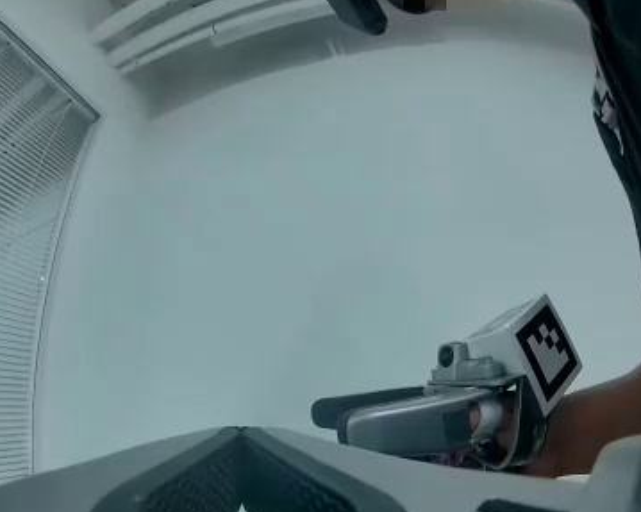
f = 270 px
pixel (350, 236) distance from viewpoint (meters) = 0.880
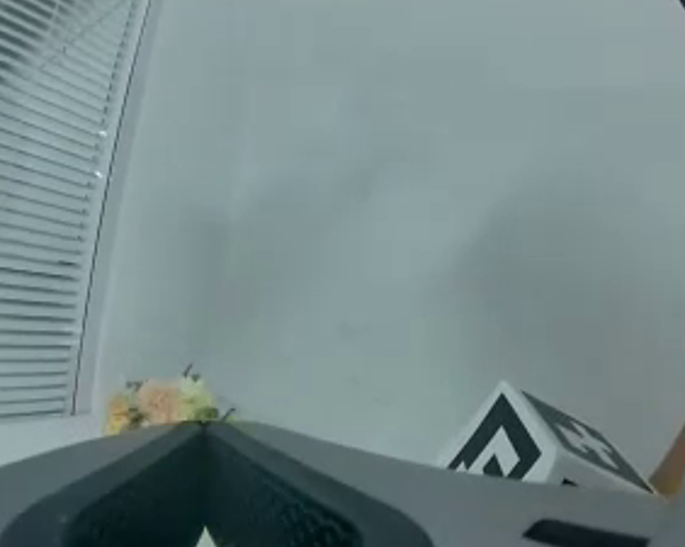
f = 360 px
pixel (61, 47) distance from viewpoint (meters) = 0.390
